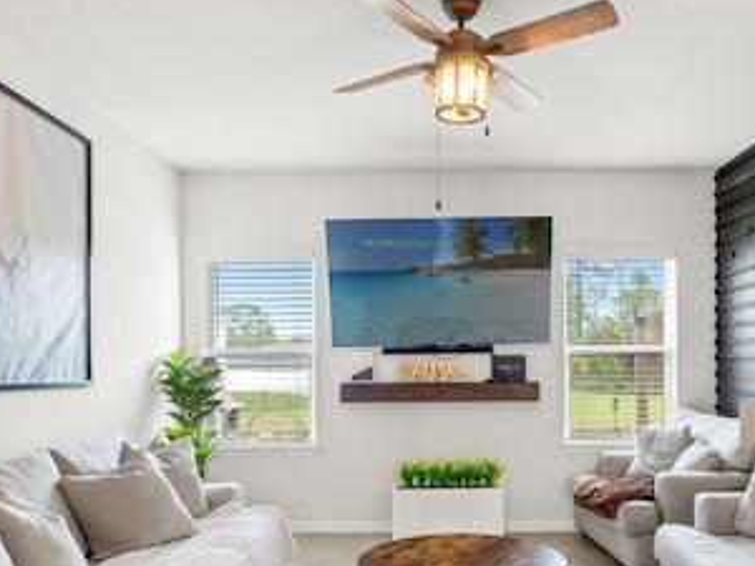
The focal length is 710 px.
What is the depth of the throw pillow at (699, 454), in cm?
441.0
